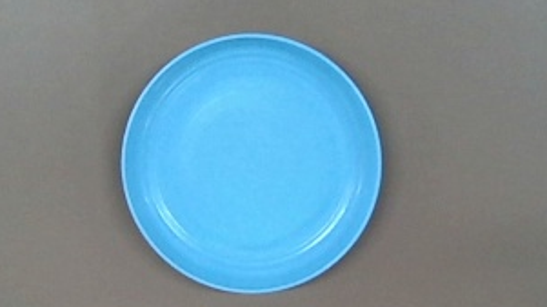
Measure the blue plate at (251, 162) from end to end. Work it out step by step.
Actual size ≈ 20.3 cm
Edge pixels: (120, 163), (382, 163)
Size in the image = 382 − 120 = 262 px
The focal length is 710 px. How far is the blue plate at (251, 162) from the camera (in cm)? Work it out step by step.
Depth = focal length × actual size / size in the image = 710 × 20.3 / 262 = 55.0 cm
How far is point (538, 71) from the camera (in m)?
0.535
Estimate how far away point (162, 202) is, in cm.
56.4
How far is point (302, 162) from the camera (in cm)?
55.4
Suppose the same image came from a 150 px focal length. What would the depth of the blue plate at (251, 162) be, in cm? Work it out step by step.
Depth = focal length × actual size / size in the image = 150 × 20.3 / 262 = 11.6 cm
